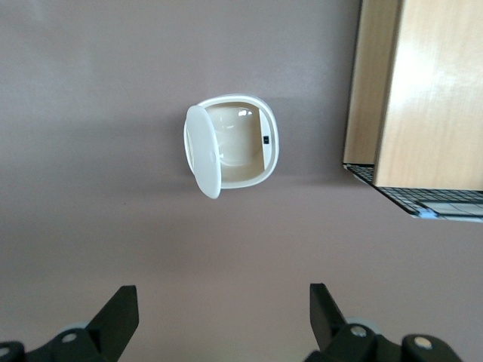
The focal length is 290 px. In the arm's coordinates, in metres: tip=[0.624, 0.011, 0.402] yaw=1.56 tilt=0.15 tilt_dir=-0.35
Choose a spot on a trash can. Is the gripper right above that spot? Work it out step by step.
Trash can: pixel (235, 147)
Going straight down, the gripper lands at: (250, 153)
Offset right in the picture ≈ -0.029 m
Offset up in the picture ≈ 0.012 m
Picture right, in the arm's axes = (cos(yaw), sin(yaw)) = (cos(1.56), sin(1.56)) = (0.011, 1.000)
Picture up, in the arm's axes = (-sin(yaw), cos(yaw)) = (-1.000, 0.011)
Move = offset right · picture right + offset up · picture up = -0.029 · (0.011, 1.000) + 0.012 · (-1.000, 0.011) = (-0.012, -0.029) m
New position = tip + move = (0.624, 0.011) + (-0.012, -0.029) = (0.612, -0.018) m
Length of the move = √((-0.012)² + (-0.029)²) = 0.031 m
Lined up (within 0.02 m)? 0.031 ≥ 0.02, so no
